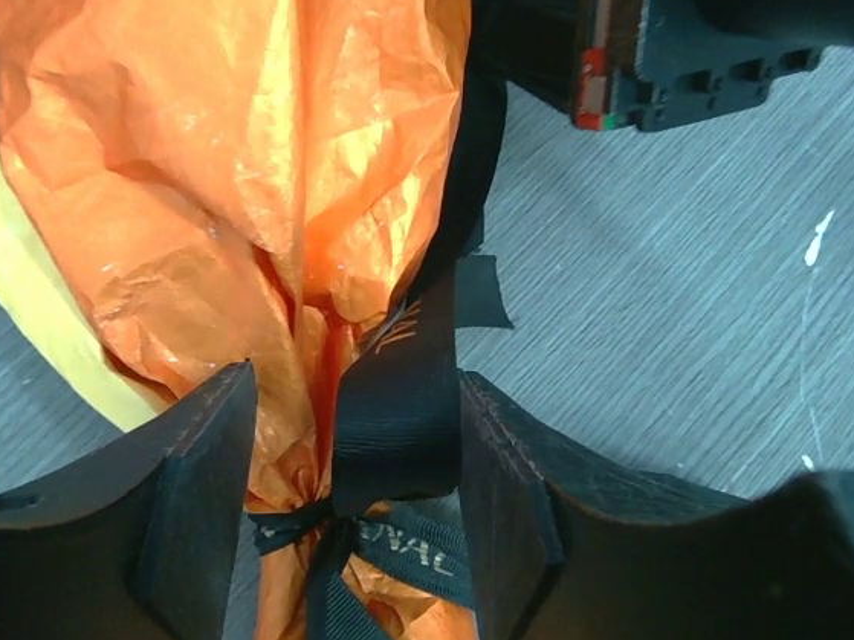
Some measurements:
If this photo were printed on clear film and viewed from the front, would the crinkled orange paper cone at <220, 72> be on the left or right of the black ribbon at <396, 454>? left
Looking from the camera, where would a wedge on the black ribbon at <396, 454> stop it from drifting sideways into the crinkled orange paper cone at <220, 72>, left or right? left
